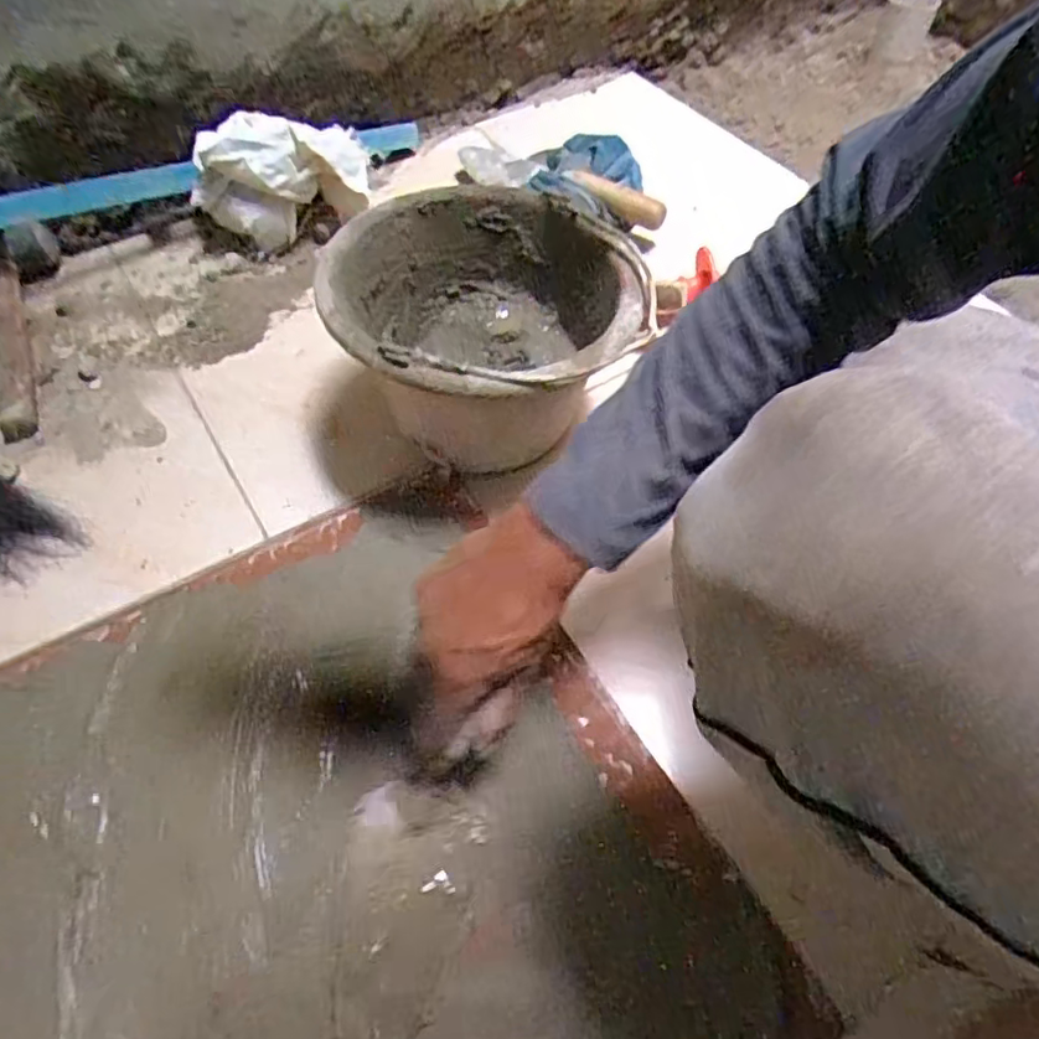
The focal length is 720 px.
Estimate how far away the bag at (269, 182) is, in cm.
79.7
